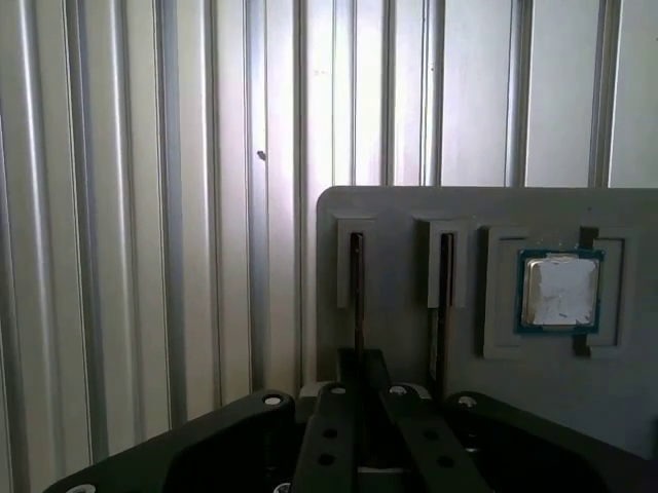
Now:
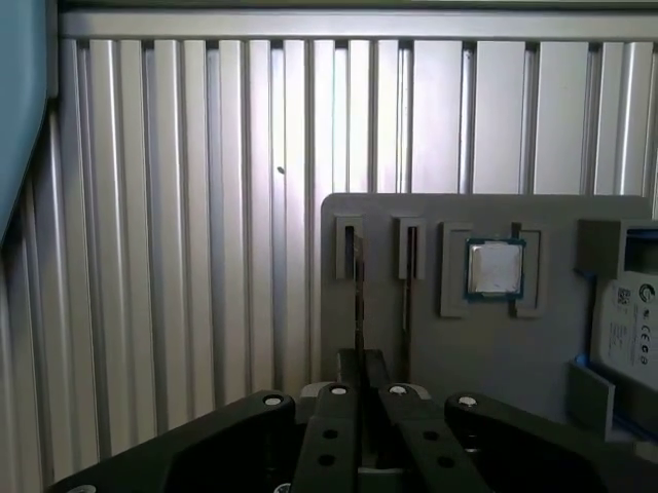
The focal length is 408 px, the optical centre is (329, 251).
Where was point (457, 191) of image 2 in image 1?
[503, 180]
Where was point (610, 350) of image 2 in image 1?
out of view
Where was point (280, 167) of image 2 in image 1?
[260, 152]
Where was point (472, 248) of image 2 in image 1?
[528, 263]
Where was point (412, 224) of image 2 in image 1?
[447, 230]
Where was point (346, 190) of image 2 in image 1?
[352, 179]
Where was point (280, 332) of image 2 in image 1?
[262, 375]
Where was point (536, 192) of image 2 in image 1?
[612, 183]
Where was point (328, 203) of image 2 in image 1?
[326, 200]
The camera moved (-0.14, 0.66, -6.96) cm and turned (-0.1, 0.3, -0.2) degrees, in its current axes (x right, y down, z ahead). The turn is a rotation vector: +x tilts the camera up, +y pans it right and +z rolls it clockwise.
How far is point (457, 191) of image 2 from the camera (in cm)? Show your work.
Same point in image 1: (503, 180)
Lens distortion: small
With the camera's turn undone = (503, 180) rotated by (0.1, -0.3, 0.2) degrees = (501, 180)
Disparity in x = 501 - 457 = 44 px
Pixels from centre = 501 - 329 = 172 px
Depth = (focal length · move right - pixels from centre · move ahead) / disparity = (408 · (-0.14) - 172 · (-6.96)) / 44 = (-57.12 - (-1197.12)) / 44 = 1140 / 44 = 25.9 cm
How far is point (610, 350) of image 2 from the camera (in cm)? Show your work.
Same point in image 1: out of view, so can't triangulate
Depth ≈ 23.4 cm
